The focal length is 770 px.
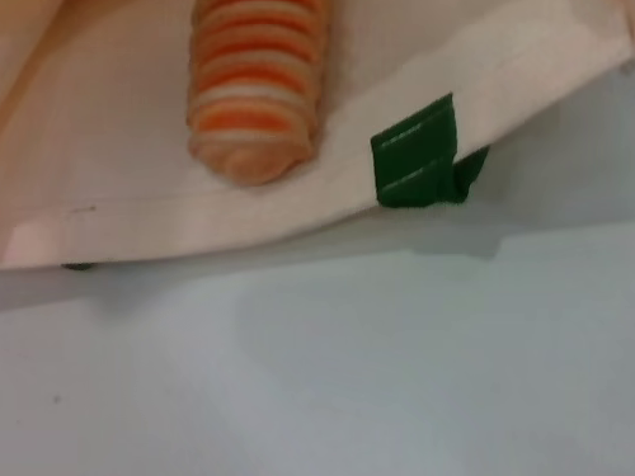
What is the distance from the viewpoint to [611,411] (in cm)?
25.4

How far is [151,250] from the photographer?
1.102 feet

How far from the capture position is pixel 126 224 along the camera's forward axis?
0.345 m

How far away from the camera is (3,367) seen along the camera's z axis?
342 mm

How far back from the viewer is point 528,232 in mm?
298

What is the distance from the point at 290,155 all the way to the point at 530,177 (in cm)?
9.8

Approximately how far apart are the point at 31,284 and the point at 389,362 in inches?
7.03

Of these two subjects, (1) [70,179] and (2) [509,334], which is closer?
(2) [509,334]

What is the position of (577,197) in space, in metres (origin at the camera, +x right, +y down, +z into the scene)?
(0.101, -0.016, 0.299)

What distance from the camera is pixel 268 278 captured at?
32.3 cm

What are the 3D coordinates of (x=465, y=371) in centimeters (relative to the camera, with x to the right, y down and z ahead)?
(5.3, 4.8, 27.6)

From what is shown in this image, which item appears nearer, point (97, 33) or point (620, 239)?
point (620, 239)

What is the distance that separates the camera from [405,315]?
29.5 centimetres

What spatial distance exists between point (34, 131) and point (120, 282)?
93 millimetres

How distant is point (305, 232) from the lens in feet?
1.078

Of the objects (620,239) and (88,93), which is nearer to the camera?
(620,239)

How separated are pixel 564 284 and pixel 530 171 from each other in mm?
53

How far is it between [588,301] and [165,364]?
167mm

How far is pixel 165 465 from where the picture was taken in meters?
0.293

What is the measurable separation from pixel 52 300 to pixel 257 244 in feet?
0.333

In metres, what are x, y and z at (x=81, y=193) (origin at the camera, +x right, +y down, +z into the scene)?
(-0.109, -0.020, 0.359)
